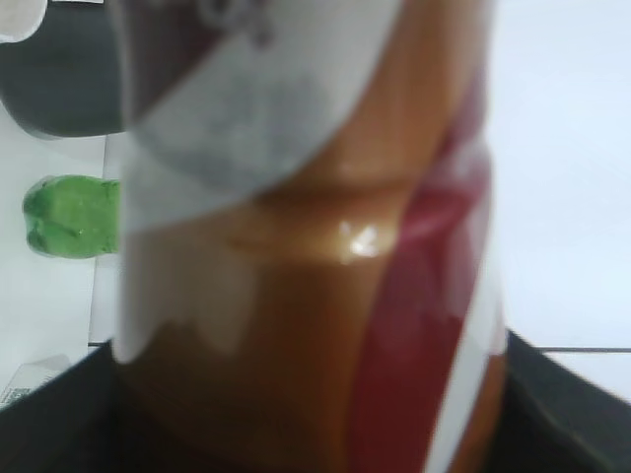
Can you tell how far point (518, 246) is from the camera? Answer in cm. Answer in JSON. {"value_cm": 44.0}
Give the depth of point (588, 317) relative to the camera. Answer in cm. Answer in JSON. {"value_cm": 42.9}
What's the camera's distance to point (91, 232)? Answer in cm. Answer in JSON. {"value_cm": 29.4}
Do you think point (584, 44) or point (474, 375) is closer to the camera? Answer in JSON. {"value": "point (474, 375)"}
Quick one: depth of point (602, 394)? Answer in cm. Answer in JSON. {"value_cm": 7.3}
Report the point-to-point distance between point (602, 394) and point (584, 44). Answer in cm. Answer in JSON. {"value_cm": 43.0}
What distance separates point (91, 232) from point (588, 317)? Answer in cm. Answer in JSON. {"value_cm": 40.6}
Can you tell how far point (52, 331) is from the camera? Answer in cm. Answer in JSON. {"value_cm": 31.4}
